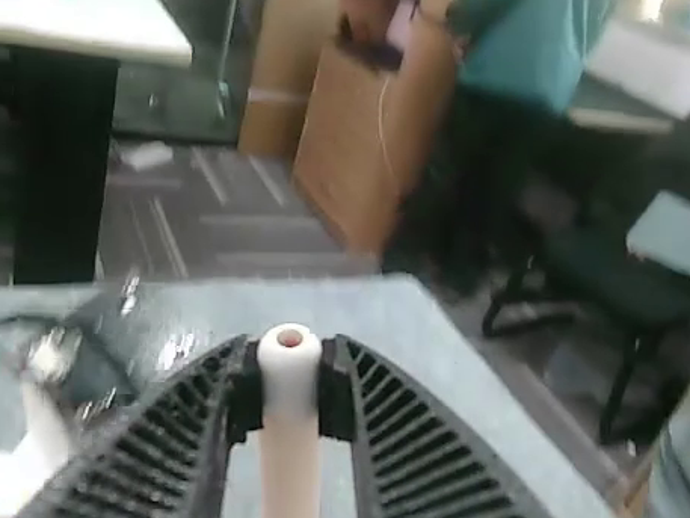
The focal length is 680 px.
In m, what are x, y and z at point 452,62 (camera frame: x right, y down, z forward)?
(0.296, -0.543, 1.888)

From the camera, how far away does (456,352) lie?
759mm

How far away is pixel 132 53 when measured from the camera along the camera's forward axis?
118.9 cm

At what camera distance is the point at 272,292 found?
2.447ft

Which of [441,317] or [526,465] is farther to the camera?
[441,317]

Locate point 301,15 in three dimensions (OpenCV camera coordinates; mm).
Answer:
(-153, -851, 2370)

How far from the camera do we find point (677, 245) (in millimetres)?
1691

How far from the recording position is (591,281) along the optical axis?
173.6 cm

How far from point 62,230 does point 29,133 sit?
0.23 m

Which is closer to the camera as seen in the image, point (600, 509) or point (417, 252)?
point (600, 509)

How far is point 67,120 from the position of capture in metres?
1.28

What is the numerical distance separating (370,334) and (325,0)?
6.215ft

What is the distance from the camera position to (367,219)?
2.18 m

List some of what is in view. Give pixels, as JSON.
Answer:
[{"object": "white pen", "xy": [289, 479]}]

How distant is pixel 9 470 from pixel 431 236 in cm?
176.8

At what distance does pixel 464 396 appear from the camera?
70.1 centimetres

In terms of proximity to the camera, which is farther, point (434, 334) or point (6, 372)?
point (434, 334)

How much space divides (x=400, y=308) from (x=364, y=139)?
136.8 cm
